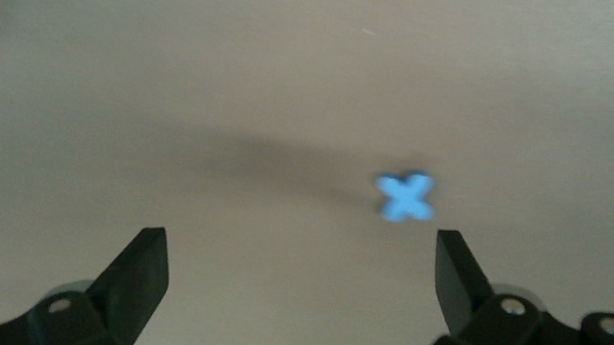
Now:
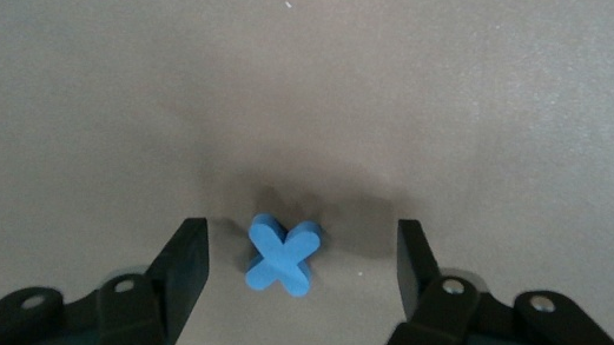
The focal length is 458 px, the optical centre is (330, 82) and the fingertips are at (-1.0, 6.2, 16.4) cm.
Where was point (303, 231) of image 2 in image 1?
[418, 176]
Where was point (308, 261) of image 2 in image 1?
[428, 196]
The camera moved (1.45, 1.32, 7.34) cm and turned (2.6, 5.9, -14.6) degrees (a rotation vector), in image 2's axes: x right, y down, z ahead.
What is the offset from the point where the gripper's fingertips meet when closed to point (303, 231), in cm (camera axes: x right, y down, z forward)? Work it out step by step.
In image 1: (418, 176)
Lens distortion: small
Corrected for the turn = (418, 176) rotated by (-2.6, -5.9, 14.6) degrees = (342, 210)
Shift in x = 342 - 303 = 39 px
Pixels from centre = 342 - 330 = 12 px
Depth = (focal length × move right - pixels from centre × move ahead) / shift = (458 × 1.45 - 12 × 7.34) / 39 = (664.1 - 88.08) / 39 = 576.02 / 39 = 14.8 cm
Right of the camera = (x - centre x) × depth / focal length = (303 - 330) × 14.8 / 458 = -0.9 cm
Down from the camera = (y - centre y) × depth / focal length = (231 - 82) × 14.8 / 458 = 4.8 cm
Offset = (right, down, depth) - fingertips = (-0.9, 4.8, 14.8) - (-1.0, 6.2, 16.4) = (0.1, -1.4, -1.6) cm
Is that point where the fingertips would close? maybe
